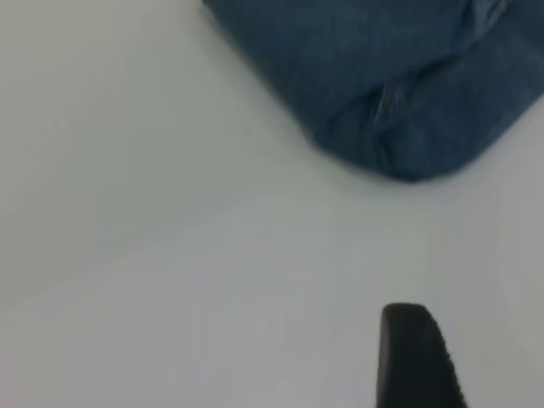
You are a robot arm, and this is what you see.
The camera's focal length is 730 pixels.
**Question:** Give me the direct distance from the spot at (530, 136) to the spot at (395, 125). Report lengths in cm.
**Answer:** roughly 12.3cm

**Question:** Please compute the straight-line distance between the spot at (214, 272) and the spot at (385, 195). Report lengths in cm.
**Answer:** roughly 15.1cm

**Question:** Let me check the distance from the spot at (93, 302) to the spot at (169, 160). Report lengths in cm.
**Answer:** roughly 13.0cm

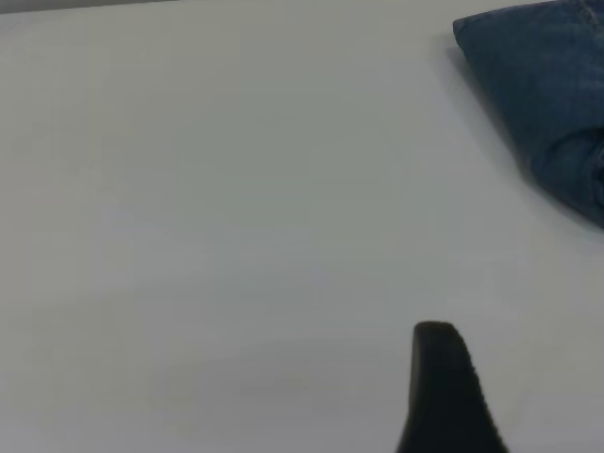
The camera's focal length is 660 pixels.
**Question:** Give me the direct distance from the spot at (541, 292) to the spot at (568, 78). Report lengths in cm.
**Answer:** roughly 19.0cm

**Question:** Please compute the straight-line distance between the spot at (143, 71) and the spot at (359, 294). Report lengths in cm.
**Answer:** roughly 31.4cm

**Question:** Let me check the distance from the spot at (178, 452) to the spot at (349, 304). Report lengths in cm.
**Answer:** roughly 15.6cm

